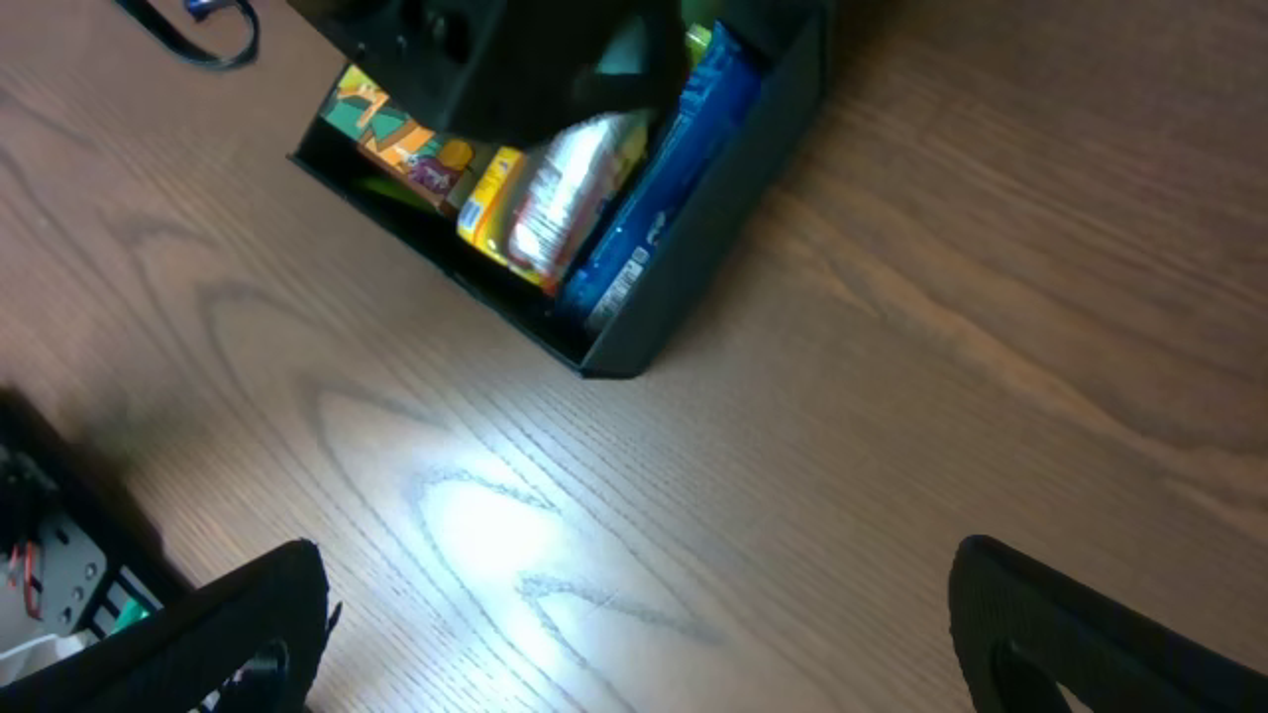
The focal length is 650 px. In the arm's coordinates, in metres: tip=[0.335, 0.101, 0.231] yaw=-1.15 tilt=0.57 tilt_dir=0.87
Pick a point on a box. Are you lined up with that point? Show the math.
Box: pixel (619, 357)
Going straight down, the gripper lands at: (759, 460)
Gap right in the image: about -0.061 m
Gap up in the image: about 0.050 m
Image right, in the arm's axes = (cos(yaw), sin(yaw)) = (cos(-1.15), sin(-1.15)) = (0.408, -0.913)
Image up, in the arm's axes = (-sin(yaw), cos(yaw)) = (0.913, 0.408)
Move = gap right * image right + gap up * image up = -0.061 * (0.408, -0.913) + 0.050 * (0.913, 0.408) = (0.021, 0.076) m
New position = tip + move = (0.335, 0.101) + (0.021, 0.076) = (0.356, 0.177) m
Distance to move = sqrt(0.021^2 + 0.076^2) = 0.079 m
Lined up (within 0.02 m)? 0.079 >= 0.02, so no
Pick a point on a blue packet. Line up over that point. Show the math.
Blue packet: pixel (724, 86)
Going straight down, the gripper lands at: (759, 460)
Gap right in the image: about -0.010 m
Gap up in the image: about 0.178 m
Image right, in the arm's axes = (cos(yaw), sin(yaw)) = (cos(-1.15), sin(-1.15)) = (0.408, -0.913)
Image up, in the arm's axes = (-sin(yaw), cos(yaw)) = (0.913, 0.408)
Move = gap right * image right + gap up * image up = -0.010 * (0.408, -0.913) + 0.178 * (0.913, 0.408) = (0.158, 0.082) m
New position = tip + move = (0.335, 0.101) + (0.158, 0.082) = (0.493, 0.183) m
Distance to move = sqrt(0.158^2 + 0.082^2) = 0.178 m
Lined up before the move (within 0.02 m)? 0.178 >= 0.02, so no
